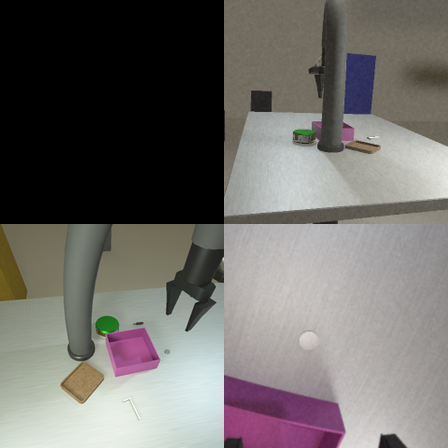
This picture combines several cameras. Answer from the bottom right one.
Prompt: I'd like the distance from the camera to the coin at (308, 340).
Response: 25.7 centimeters

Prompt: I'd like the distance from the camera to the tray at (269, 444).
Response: 29.0 centimeters

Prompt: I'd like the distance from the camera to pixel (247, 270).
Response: 23.0 centimeters

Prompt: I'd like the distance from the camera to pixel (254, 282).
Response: 23.4 centimeters

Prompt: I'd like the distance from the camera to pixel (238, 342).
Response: 25.0 centimeters

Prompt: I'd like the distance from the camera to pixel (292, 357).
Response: 26.2 centimeters

